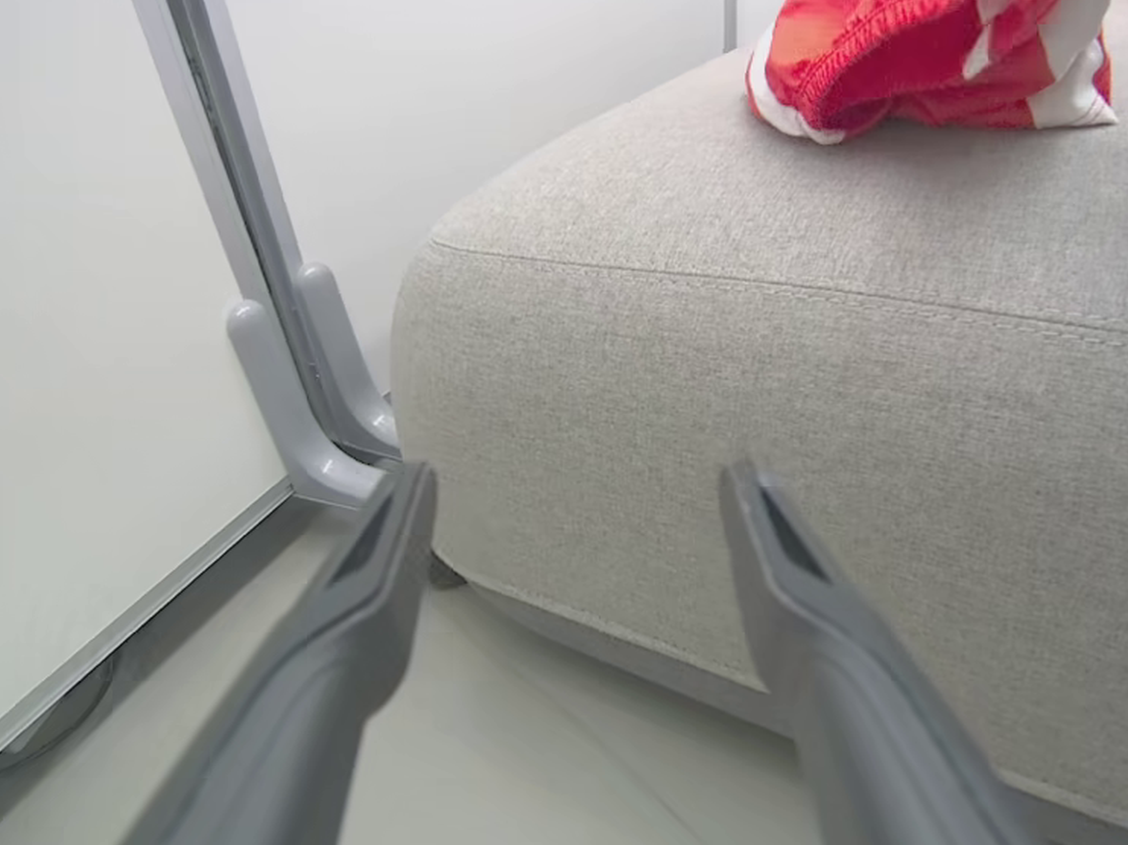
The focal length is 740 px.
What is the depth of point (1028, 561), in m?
0.278
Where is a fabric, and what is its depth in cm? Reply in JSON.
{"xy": [940, 18], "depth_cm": 27.7}
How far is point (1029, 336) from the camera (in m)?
0.264
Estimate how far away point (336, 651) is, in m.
0.075
